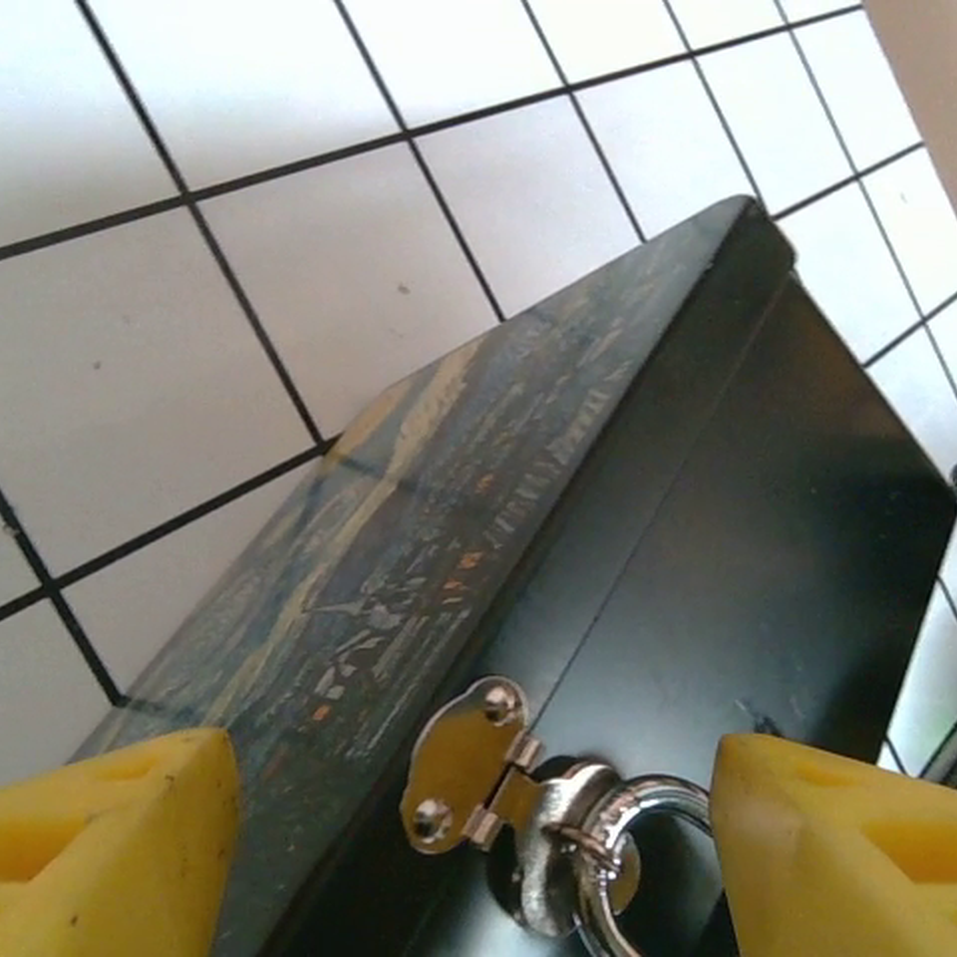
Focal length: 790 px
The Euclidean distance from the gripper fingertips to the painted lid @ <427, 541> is 5.7 centimeters.
